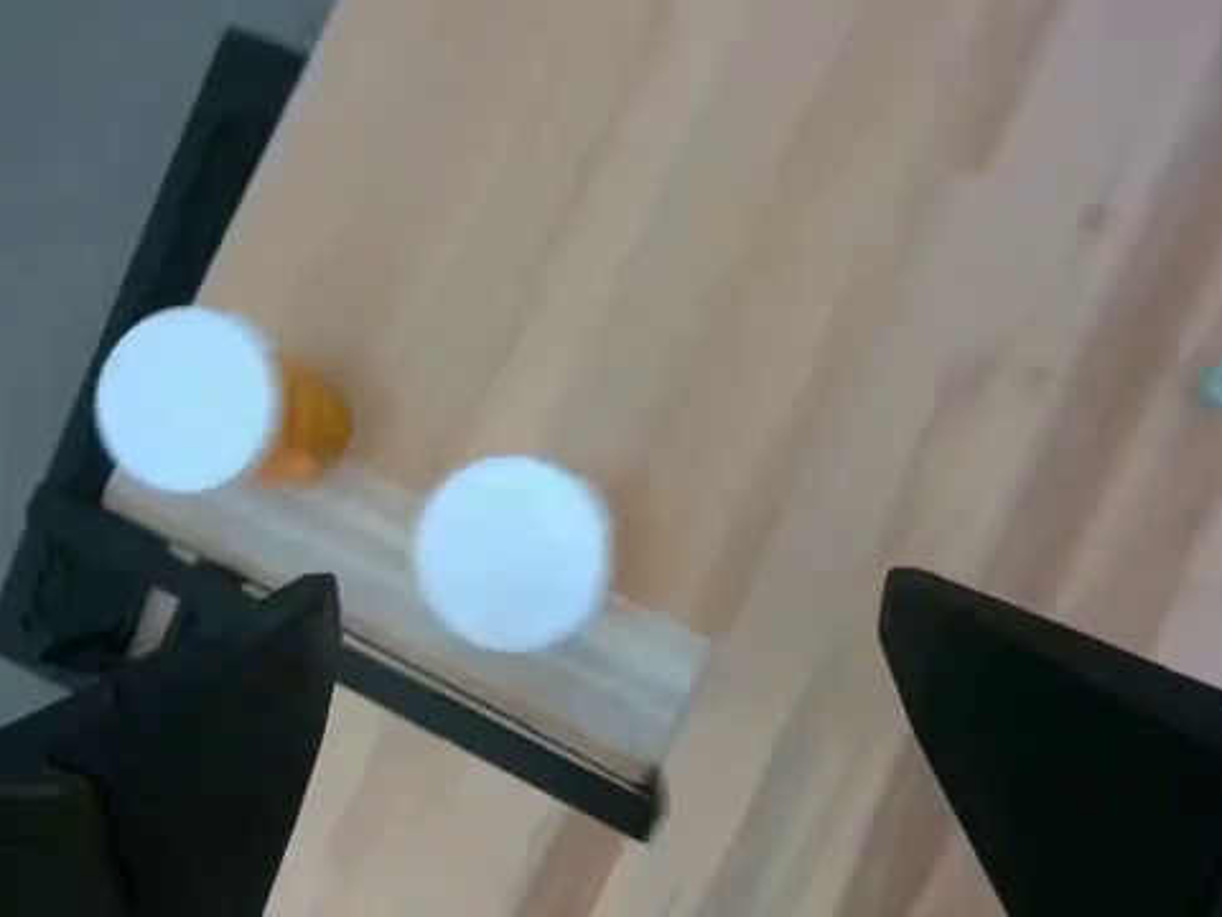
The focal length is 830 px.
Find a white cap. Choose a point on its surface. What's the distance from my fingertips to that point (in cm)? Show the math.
Where the fingertips would meet: at (612, 610), depth ≈ 11.0 cm
White cap: at (512, 533), depth ≈ 18.8 cm
Forward = object depth - fingertip depth = 18.8 - 11.0 = 7.8 cm
Right of the fingertips ≈ -1.5 cm
Down from the fingertips ≈ -0.4 cm
Total distance = √(forward² + right² + down²) = √(7.8² + (-1.5)² + (-0.4)²) = 8.0 cm
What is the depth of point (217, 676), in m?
0.075
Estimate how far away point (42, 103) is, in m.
1.336
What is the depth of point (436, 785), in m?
0.404
